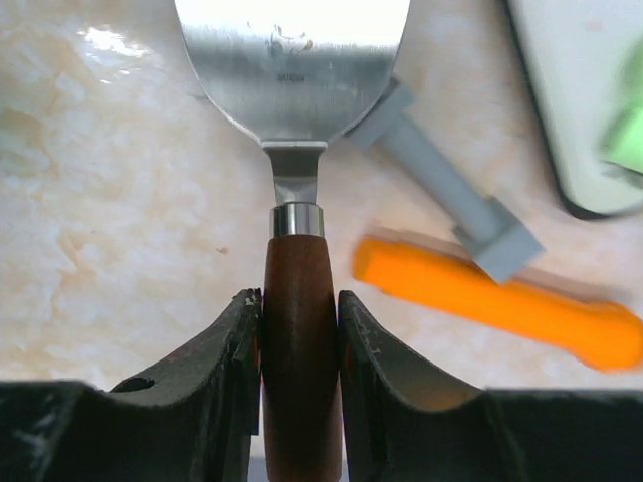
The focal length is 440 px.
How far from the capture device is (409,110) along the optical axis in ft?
0.705

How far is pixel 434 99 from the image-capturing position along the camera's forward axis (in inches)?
8.43

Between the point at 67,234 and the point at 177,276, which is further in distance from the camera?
the point at 177,276

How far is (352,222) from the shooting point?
0.805 feet

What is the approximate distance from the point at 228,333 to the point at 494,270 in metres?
0.186

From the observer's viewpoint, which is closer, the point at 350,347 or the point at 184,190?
the point at 350,347

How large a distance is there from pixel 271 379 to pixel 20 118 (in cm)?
16.0

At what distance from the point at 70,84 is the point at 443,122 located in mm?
173

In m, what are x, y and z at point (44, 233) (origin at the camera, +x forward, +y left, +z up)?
(0.215, 0.141, 0.004)

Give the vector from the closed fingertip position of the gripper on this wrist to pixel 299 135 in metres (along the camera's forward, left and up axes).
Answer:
(0.003, 0.000, 0.058)

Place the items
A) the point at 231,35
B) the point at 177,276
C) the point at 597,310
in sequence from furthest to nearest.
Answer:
the point at 597,310
the point at 177,276
the point at 231,35

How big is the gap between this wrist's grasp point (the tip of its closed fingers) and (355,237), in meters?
0.108

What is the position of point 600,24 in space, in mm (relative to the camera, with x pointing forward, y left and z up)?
(204, -130, 101)

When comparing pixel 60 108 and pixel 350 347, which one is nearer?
pixel 350 347

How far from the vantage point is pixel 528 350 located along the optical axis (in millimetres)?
350

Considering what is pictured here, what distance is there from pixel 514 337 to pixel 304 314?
26.2 cm

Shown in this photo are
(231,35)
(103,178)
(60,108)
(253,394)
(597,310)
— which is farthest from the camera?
(597,310)

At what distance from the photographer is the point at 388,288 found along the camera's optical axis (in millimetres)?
243

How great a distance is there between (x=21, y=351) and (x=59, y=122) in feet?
0.500

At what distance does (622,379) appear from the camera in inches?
15.80

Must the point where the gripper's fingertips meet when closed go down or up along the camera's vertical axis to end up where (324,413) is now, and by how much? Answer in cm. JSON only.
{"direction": "down", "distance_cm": 2.6}

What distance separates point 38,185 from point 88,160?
2.8 centimetres

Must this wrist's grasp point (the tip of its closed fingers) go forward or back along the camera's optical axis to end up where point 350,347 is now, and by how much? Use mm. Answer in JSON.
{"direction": "back", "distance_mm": 47}

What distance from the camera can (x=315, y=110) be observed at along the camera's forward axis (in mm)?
150

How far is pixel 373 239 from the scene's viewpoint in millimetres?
249

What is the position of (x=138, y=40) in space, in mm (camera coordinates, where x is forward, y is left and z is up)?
(175, 75, 82)

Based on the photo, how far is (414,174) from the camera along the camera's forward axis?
222 mm
